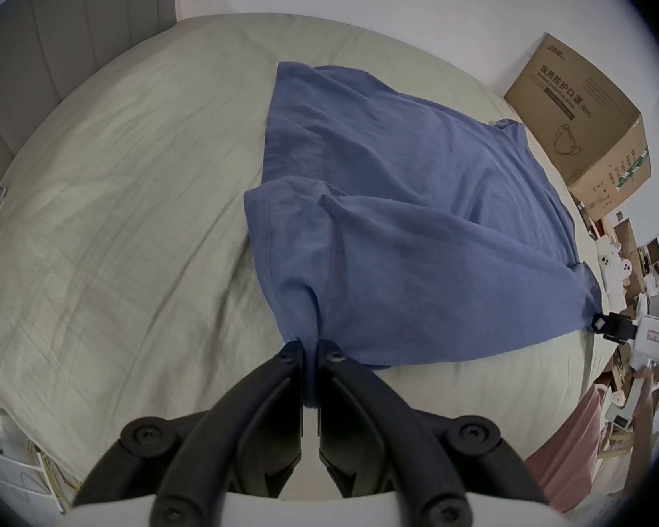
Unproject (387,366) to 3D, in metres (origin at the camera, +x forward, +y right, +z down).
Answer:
(0.138, 0.039, 0.068)

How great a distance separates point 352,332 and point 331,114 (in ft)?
0.707

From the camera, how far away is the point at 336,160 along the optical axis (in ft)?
0.611

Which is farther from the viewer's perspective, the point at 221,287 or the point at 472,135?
the point at 472,135

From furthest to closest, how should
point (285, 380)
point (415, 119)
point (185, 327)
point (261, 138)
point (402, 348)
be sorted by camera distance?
point (415, 119)
point (261, 138)
point (402, 348)
point (185, 327)
point (285, 380)

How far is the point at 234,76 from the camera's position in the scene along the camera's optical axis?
0.717ft

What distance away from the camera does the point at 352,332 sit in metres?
0.136

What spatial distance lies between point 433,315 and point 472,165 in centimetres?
21.6

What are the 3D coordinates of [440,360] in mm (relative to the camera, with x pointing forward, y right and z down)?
(143, 81, 69)

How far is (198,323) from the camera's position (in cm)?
11.9

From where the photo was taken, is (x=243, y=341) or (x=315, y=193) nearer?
(x=243, y=341)

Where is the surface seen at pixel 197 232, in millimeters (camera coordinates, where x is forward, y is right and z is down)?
(138, -91, -21)

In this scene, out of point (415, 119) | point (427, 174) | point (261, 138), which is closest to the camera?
point (261, 138)

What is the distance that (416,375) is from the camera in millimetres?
140

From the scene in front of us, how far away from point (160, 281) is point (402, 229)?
6.83 inches

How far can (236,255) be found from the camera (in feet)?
0.459

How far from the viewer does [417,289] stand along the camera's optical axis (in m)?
0.158

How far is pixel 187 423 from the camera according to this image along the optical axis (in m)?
0.051

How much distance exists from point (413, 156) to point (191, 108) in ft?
0.825

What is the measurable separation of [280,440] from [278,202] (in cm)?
13.9

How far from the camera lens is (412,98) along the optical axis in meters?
0.276

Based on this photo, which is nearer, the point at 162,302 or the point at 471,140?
the point at 162,302

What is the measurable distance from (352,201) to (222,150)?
123mm
